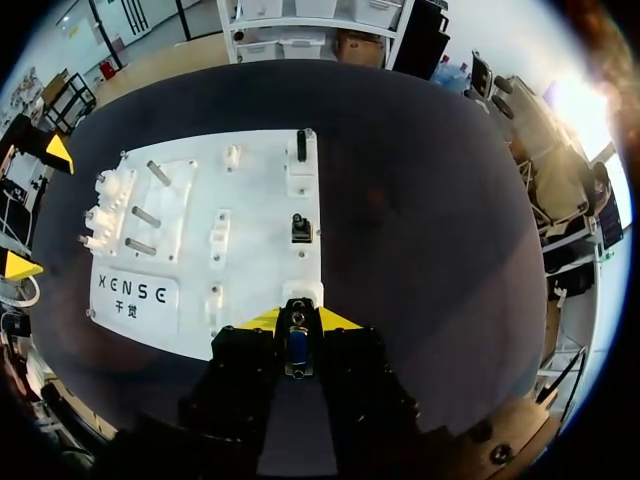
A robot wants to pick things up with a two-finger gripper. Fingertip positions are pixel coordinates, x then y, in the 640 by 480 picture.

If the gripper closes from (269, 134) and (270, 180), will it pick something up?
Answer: No

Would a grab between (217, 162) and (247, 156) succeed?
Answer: Yes

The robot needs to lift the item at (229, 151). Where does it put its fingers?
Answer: [[218, 159], [247, 159]]

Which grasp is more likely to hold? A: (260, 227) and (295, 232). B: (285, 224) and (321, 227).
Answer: B

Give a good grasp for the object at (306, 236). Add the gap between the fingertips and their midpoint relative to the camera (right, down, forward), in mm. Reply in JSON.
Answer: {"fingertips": [[280, 233], [323, 233]], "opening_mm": 38, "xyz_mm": [-5, 0, 188]}

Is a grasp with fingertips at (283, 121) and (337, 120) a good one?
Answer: No

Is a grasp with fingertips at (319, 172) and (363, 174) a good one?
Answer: No

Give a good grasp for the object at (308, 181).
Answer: [[284, 158], [327, 158]]

